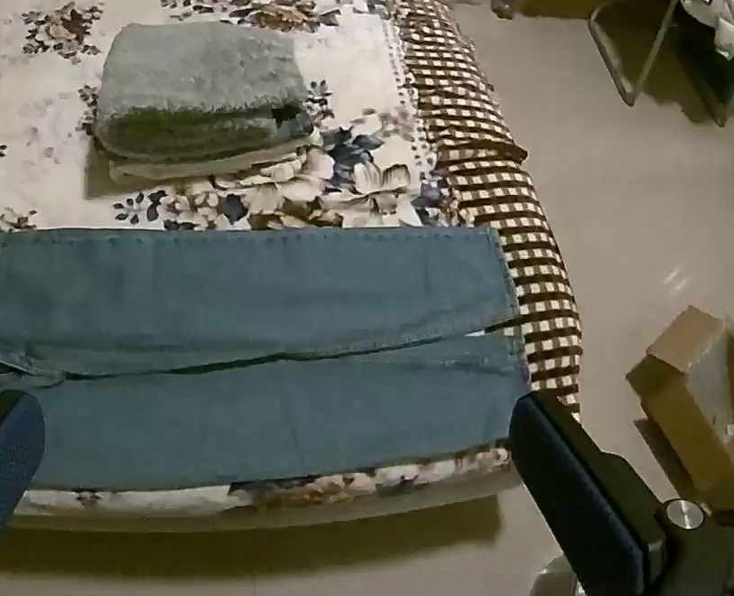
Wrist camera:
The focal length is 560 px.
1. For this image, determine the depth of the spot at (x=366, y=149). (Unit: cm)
Close to 87.2 cm.
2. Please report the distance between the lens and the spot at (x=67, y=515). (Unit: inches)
About 24.3 in.
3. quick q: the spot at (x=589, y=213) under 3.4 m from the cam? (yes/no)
Yes
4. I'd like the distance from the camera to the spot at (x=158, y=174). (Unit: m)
Around 0.762 m.
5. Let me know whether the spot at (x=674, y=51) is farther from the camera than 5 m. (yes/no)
No
